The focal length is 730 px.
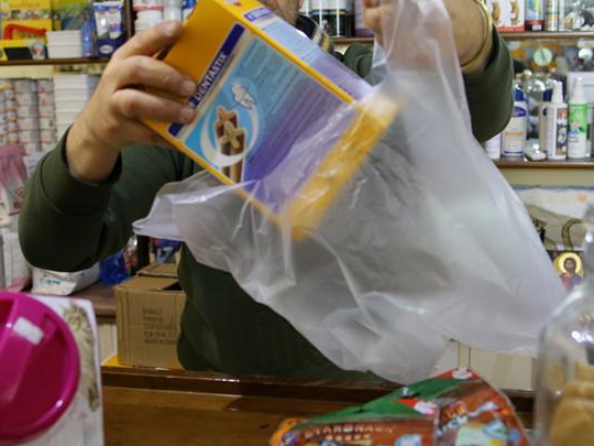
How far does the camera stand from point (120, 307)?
2328 millimetres

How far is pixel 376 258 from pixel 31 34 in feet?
7.63

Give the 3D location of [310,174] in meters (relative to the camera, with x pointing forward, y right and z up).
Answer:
(0.74, 0.01, 0.05)

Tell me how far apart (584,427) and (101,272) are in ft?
7.72

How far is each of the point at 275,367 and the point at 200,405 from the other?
362 millimetres

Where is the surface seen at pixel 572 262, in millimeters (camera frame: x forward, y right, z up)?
(1981, 748, -107)

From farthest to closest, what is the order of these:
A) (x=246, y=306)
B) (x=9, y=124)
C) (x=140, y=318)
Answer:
(x=9, y=124), (x=140, y=318), (x=246, y=306)

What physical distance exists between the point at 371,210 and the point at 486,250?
122 mm

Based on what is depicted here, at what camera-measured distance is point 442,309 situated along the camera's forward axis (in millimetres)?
758

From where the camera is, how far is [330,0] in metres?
2.38

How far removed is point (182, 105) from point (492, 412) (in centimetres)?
42

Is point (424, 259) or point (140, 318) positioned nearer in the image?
point (424, 259)

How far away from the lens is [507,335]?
2.49 feet

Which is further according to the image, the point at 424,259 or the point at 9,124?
the point at 9,124

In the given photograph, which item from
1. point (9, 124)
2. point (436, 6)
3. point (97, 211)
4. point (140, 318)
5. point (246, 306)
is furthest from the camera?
point (9, 124)

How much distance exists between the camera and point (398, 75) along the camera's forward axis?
724mm

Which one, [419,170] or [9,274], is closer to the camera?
[419,170]

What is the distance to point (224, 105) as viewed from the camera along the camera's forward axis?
0.73 m

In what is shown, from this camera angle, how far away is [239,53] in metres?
0.71

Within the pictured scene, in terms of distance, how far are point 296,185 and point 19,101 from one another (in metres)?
2.28

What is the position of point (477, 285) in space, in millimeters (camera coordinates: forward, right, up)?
(742, 183, -63)

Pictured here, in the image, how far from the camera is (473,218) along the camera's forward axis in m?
0.72

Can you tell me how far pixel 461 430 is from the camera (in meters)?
0.62
